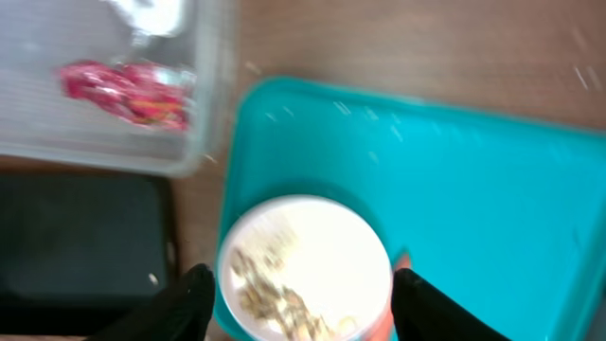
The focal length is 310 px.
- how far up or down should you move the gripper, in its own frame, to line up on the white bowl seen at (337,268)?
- 176 mm down
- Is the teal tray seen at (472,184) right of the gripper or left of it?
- Right
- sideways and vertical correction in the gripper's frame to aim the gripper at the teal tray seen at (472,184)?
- 179 mm to the right, 84 mm down
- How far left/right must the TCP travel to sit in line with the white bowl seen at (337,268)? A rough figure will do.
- 38 mm to the right
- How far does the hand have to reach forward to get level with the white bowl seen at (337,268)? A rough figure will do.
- About 190 mm
